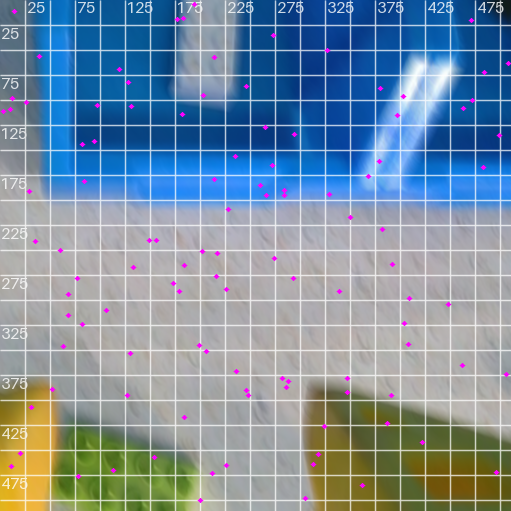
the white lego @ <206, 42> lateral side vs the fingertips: right
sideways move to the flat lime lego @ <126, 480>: left 0.024 meters
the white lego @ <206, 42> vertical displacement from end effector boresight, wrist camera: up 0.008 meters
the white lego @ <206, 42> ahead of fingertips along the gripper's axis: 0.249 meters
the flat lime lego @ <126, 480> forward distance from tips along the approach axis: 0.107 meters
